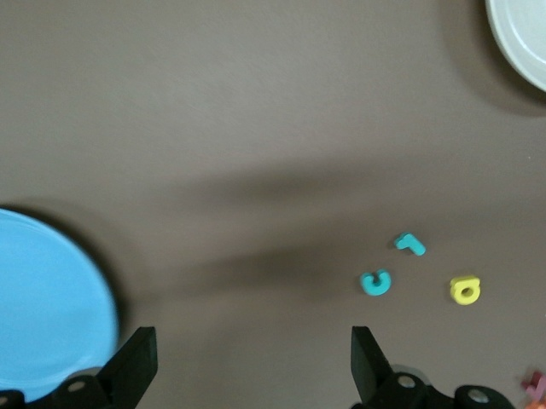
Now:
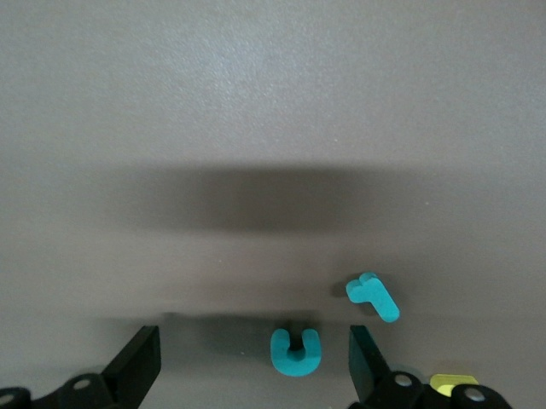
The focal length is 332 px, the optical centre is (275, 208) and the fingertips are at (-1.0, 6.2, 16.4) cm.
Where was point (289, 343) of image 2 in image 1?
[372, 277]
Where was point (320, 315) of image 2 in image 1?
[384, 260]
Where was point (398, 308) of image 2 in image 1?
[424, 246]
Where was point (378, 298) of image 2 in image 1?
[412, 244]
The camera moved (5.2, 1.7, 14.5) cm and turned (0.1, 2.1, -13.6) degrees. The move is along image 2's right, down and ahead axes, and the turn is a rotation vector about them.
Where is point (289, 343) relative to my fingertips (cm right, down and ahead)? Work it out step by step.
In image 1: (372, 277)
Lens distortion: small
Corrected for the turn = (372, 277) rotated by (-0.1, -2.1, 13.6) degrees = (340, 296)
Shift in x = 340 − 289 = 51 px
Pixels from centre = 340 − 275 = 65 px
Depth = (focal length × move right − pixels from centre × move ahead) / shift = (332 × 5.2 − 65 × 14.5) / 51 = (1726.4 − 942.5) / 51 = 783.9 / 51 = 15.4 cm
Right of the camera = (x − centre x) × depth / focal length = (289 − 275) × 15.4 / 332 = 0.6 cm
Down from the camera = (y − centre y) × depth / focal length = (343 − 208) × 15.4 / 332 = 6.3 cm
From the fingertips = (right, down, depth) − fingertips = (0.6, 6.3, 15.4) − (-1.0, 6.2, 16.4) = (1.6, 0.1, -1.0) cm
Between the fingers? yes
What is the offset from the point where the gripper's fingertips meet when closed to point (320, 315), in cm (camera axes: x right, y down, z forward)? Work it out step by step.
In image 1: (384, 260)
Lens distortion: small
Corrected for the turn = (384, 260) rotated by (-0.1, -2.1, 13.6) degrees = (356, 283)
Shift in x = 356 − 320 = 36 px
Pixels from centre = 356 − 275 = 81 px
Depth = (focal length × move right − pixels from centre × move ahead) / shift = (332 × 5.2 − 81 × 14.5) / 36 = (1726.4 − 1174.5) / 36 = 551.9 / 36 = 15.3 cm
Right of the camera = (x − centre x) × depth / focal length = (320 − 275) × 15.3 / 332 = 2.1 cm
Down from the camera = (y − centre y) × depth / focal length = (315 − 208) × 15.3 / 332 = 4.9 cm
From the fingertips = (right, down, depth) − fingertips = (2.1, 4.9, 15.3) − (-1.0, 6.2, 16.4) = (3.1, -1.3, -1.1) cm
Between the fingers? maybe
